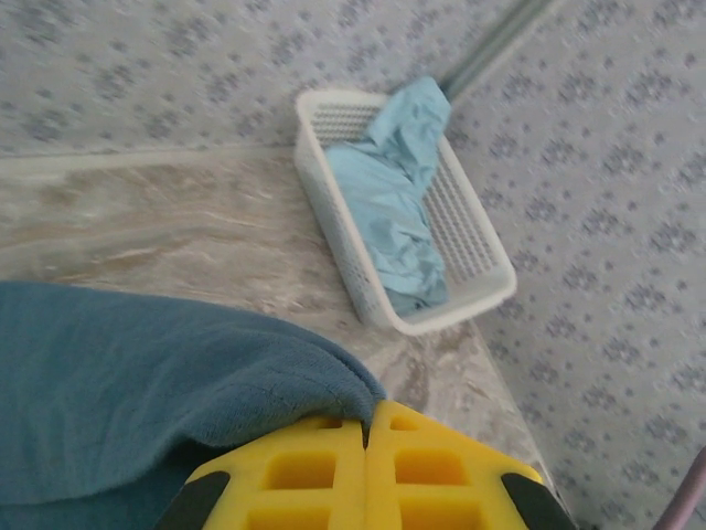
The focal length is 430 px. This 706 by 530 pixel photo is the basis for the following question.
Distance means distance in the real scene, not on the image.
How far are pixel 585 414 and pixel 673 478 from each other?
0.418 feet

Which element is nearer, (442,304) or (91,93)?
(91,93)

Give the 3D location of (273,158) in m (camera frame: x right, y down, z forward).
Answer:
(-0.124, -0.155, 0.628)

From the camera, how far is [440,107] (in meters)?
0.68

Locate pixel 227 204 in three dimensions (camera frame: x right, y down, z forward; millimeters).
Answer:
(-168, -78, 556)

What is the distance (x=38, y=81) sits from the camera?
0.39 meters

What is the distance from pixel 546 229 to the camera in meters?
0.65

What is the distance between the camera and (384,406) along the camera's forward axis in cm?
8.5

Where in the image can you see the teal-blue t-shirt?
(132, 375)

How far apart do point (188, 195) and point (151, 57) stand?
0.531 feet

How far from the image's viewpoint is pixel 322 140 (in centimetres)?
65.6

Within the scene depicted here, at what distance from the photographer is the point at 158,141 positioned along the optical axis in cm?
53.5

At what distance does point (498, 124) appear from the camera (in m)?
0.67

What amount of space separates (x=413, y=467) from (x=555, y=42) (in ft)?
2.18

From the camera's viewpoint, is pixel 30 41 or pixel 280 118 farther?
pixel 280 118

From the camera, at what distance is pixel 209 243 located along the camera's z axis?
52.0 centimetres

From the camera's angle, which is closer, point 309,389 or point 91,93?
point 309,389

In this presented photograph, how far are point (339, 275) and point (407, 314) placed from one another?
108 millimetres
